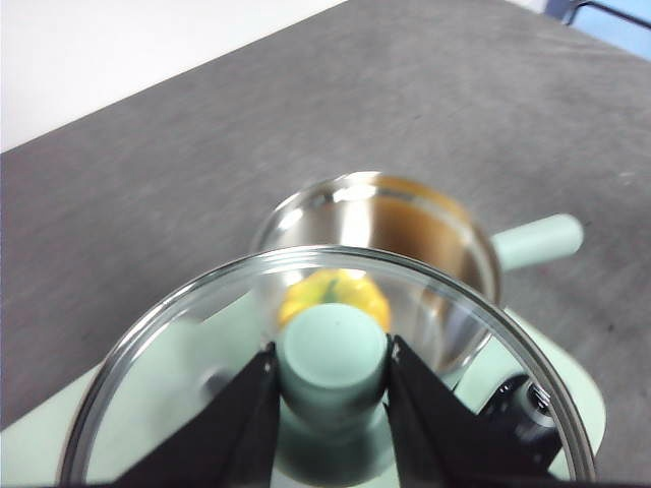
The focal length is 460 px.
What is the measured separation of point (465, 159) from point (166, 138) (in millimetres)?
369

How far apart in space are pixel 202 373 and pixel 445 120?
53.2 cm

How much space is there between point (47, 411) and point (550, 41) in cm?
81.9

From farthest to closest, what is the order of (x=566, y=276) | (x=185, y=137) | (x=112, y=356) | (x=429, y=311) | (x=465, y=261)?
(x=185, y=137), (x=566, y=276), (x=465, y=261), (x=429, y=311), (x=112, y=356)

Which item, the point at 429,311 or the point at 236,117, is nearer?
the point at 429,311

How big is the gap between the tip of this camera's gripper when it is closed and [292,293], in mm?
66

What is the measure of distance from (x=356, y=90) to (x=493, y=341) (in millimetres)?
539

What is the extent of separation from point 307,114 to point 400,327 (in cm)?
47.8

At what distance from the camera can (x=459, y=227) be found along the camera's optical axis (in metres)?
0.312

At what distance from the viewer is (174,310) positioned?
0.173 m

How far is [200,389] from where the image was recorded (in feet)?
0.538

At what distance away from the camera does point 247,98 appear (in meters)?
0.630

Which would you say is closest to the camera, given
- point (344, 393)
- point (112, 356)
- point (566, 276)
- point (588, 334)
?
point (344, 393)

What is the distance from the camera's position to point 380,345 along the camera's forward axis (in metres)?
0.117

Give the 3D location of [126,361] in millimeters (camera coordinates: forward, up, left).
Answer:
(159, -40, 71)

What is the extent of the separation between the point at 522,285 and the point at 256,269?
0.345m

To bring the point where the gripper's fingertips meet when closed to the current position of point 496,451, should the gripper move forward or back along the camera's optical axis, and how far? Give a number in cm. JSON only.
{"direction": "back", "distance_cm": 5.1}

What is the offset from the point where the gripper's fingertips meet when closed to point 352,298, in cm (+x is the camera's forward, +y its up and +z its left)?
(6.9, 0.7, -0.7)

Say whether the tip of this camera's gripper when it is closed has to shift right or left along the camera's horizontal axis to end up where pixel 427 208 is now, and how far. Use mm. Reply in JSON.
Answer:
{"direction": "right", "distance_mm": 64}

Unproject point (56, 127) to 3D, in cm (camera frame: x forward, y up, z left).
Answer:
(57.9, 14.6, 34.5)

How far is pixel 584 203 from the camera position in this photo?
52.6 centimetres

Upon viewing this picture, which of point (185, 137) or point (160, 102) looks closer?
point (185, 137)

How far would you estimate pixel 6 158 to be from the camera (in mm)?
542

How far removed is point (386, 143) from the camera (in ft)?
1.914

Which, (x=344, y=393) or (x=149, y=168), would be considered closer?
(x=344, y=393)

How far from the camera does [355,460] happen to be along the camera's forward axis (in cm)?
12.0

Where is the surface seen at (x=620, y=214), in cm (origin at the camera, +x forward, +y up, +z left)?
(51.7, 3.4, -32.0)
